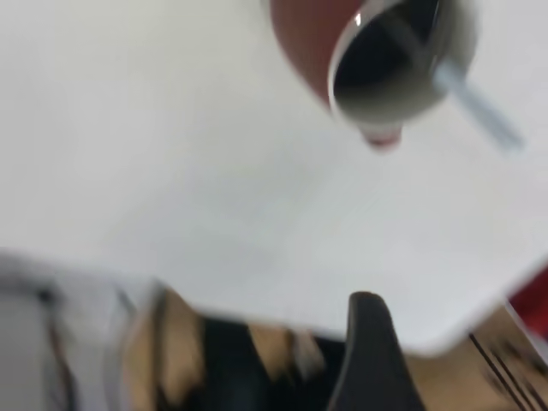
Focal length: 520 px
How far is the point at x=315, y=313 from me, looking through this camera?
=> Maybe 56.8 cm.
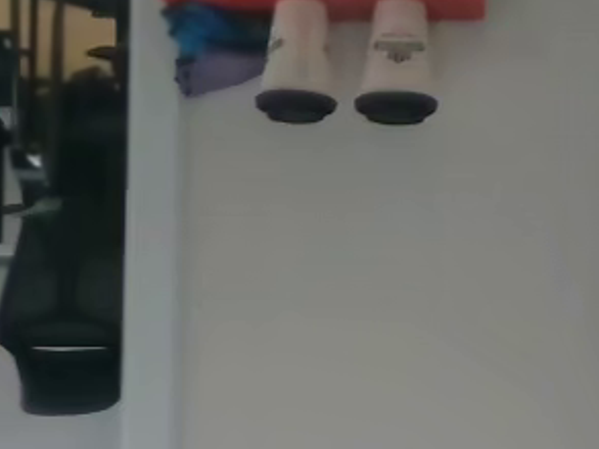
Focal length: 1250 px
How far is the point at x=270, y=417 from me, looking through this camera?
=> Maybe 142.1 cm.
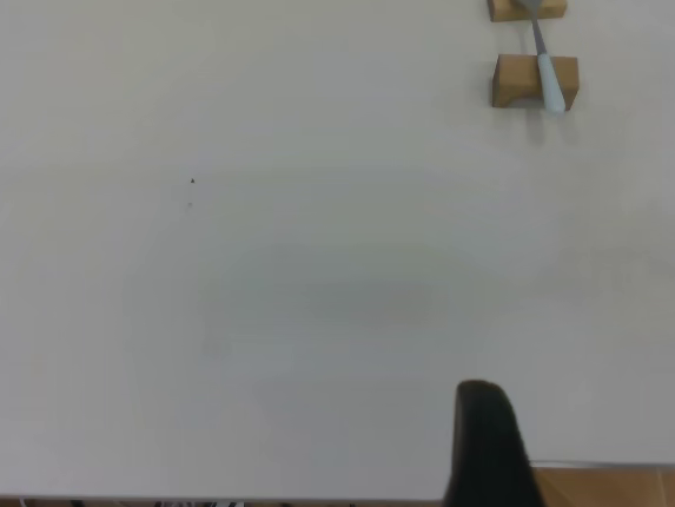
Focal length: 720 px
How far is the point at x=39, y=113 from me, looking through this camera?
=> Maybe 60.1 cm.
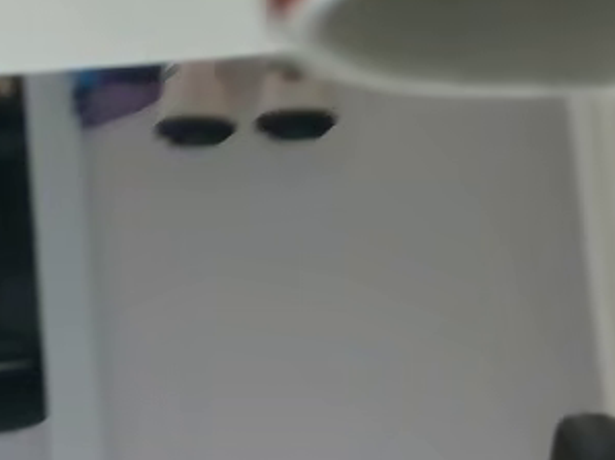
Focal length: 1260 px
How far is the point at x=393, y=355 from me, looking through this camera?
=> Maybe 138.4 cm.
